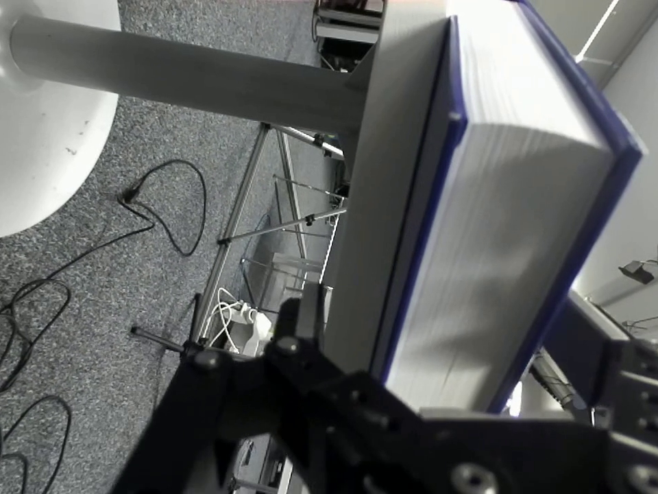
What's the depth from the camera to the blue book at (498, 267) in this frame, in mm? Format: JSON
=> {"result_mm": 131}
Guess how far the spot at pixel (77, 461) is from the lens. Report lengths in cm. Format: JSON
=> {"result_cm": 120.4}
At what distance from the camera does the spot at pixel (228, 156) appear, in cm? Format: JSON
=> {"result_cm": 180.1}
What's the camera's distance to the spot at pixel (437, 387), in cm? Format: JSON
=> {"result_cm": 15.2}
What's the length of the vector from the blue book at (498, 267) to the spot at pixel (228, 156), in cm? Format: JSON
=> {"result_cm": 175.0}
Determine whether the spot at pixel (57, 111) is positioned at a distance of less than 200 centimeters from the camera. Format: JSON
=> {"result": true}
